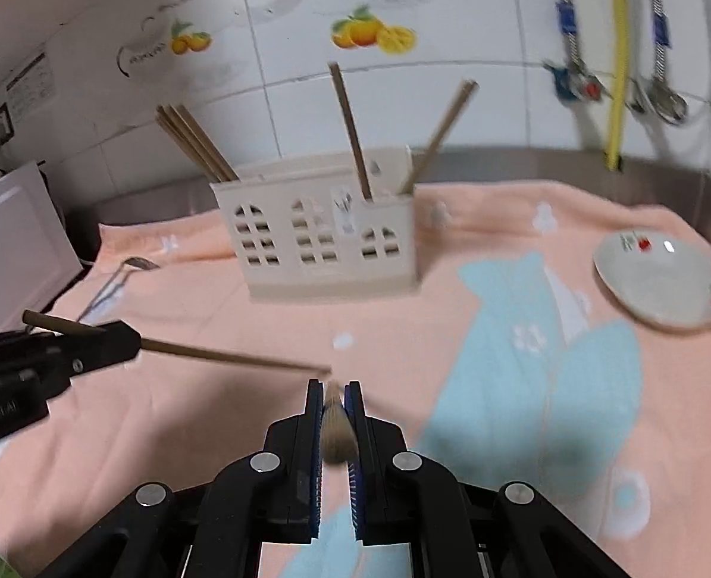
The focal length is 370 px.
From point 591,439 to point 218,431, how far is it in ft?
0.945

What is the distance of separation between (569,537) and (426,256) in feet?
1.324

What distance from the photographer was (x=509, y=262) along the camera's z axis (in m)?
0.406

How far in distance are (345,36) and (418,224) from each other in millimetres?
257

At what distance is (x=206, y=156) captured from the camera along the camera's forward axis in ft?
0.978

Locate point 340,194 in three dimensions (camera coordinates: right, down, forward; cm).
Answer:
(-1.3, -8.4, 31.9)

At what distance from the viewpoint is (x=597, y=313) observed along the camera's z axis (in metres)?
0.313

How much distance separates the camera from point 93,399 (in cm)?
29.8

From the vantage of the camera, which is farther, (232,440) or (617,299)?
(617,299)

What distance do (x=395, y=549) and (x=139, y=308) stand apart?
41.5 centimetres

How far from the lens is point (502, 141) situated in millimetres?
412

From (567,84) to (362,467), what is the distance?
462 mm

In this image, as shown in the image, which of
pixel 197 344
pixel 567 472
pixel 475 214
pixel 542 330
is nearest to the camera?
pixel 567 472

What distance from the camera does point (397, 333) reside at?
33.6cm

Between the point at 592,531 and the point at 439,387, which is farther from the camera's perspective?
the point at 439,387

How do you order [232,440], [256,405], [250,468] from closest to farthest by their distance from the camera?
[250,468]
[232,440]
[256,405]

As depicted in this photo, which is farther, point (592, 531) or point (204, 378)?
point (204, 378)

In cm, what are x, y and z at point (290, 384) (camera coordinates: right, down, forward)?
(-5.5, 8.1, 29.8)

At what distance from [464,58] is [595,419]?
1.305 feet

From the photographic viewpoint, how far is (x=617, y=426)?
210 mm

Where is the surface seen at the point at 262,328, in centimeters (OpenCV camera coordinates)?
(-9.4, 4.1, 36.5)

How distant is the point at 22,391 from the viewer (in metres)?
0.083

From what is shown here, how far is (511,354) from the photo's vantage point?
0.293 meters
